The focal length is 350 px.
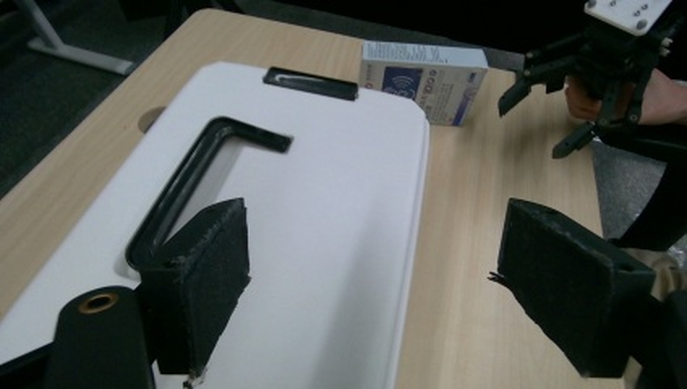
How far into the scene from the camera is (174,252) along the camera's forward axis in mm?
69

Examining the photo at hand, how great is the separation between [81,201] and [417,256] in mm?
346

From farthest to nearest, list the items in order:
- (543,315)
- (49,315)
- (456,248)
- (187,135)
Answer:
1. (456,248)
2. (187,135)
3. (49,315)
4. (543,315)

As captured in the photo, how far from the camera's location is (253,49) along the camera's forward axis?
51.6 cm

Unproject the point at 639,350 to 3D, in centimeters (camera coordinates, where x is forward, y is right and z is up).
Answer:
(6.5, 5.5, -2.9)

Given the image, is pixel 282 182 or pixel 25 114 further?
pixel 25 114

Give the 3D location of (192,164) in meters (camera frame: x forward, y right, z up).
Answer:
(0.200, -0.086, 0.017)

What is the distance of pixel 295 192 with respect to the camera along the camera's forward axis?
201 mm

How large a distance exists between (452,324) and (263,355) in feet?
0.675

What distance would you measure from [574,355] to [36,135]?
1.682 metres

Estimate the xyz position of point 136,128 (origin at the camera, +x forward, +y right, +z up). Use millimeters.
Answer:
(419, -248, 79)

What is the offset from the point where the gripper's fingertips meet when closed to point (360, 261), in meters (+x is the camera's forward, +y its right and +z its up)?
(0.066, -0.001, -0.027)

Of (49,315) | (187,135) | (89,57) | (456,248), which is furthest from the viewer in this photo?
(89,57)

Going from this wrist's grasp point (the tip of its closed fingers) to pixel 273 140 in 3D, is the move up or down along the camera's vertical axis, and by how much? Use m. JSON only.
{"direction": "up", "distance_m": 0.042}

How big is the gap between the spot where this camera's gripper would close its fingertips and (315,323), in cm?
7.4

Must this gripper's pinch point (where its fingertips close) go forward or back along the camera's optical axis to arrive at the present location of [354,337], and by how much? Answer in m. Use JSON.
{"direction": "forward", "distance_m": 0.045}

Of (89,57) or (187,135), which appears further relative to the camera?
(89,57)

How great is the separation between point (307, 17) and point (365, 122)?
162.6 centimetres

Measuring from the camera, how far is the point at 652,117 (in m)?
0.355

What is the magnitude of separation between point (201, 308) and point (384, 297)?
0.373ft

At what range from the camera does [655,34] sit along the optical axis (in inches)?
11.64

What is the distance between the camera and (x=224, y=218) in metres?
0.083

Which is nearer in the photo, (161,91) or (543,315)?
(543,315)

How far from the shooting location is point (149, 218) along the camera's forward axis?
0.179m

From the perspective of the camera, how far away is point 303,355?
15.4 cm

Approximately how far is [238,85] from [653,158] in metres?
0.467

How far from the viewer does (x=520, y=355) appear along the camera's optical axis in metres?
0.294
